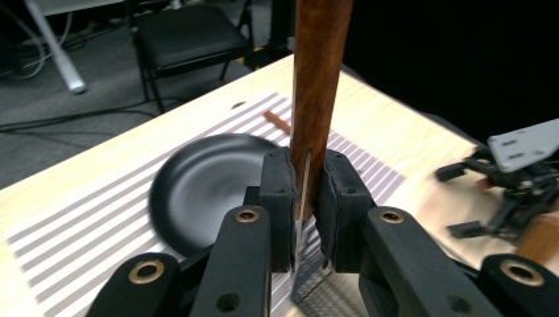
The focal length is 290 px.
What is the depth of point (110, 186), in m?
0.395
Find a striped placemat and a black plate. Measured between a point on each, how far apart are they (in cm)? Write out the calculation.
Striped placemat: pixel (59, 258), depth ~ 32.6 cm
Black plate: pixel (198, 184), depth ~ 39.6 cm
Gap across the image ~ 16.2 cm
Depth gap = 39.6 - 32.6 = 7.0 cm
Straight-line distance = sqrt(gap across the image**2 + depth gap**2) = sqrt(16.2**2 + 7.0**2) = 17.6 cm
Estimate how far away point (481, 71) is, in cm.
55.1
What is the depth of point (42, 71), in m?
1.584
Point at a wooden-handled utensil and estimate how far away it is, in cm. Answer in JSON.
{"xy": [318, 79], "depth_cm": 7.2}
